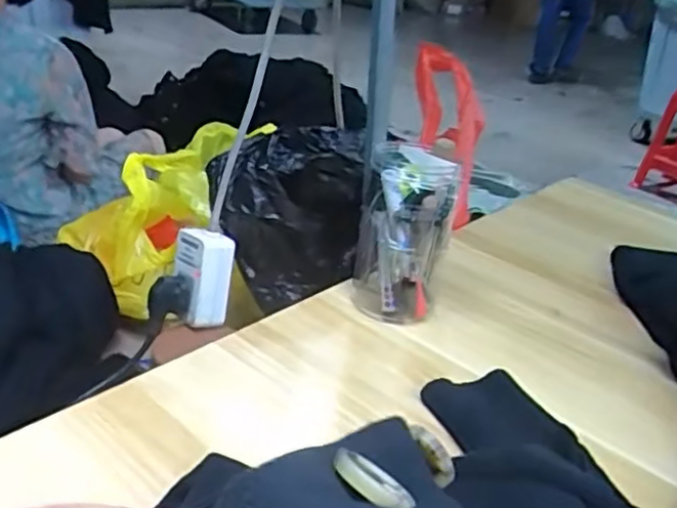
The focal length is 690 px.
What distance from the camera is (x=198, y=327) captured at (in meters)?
0.67

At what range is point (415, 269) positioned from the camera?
0.63 meters

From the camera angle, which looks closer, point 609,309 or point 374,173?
point 374,173

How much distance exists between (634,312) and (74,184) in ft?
4.17

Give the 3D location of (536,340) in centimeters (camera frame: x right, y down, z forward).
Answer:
(18.7, 8.2, 64.8)

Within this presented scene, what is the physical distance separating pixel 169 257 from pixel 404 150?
1.087 ft

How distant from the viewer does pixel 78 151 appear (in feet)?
4.89

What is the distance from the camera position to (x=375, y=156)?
2.037 ft

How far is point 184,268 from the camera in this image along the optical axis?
2.189 feet

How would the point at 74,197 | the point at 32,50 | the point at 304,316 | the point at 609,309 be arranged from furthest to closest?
1. the point at 74,197
2. the point at 32,50
3. the point at 609,309
4. the point at 304,316

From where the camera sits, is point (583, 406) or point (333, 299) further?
point (333, 299)

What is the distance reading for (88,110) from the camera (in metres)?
1.49

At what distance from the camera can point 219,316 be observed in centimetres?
67.1

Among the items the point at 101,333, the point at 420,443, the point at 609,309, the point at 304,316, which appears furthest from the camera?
the point at 101,333

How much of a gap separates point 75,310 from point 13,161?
77.2 centimetres

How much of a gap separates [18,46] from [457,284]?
1.06 metres

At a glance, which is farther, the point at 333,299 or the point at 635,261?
the point at 635,261

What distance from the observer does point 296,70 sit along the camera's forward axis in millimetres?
2773

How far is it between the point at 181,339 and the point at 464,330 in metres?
0.27

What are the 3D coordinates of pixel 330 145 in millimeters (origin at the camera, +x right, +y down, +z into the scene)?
(-8, -107, 682)

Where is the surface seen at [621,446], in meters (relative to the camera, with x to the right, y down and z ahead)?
(0.217, 0.147, 0.526)

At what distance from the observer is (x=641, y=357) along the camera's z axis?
643 mm

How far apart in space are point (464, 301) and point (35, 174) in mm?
1166
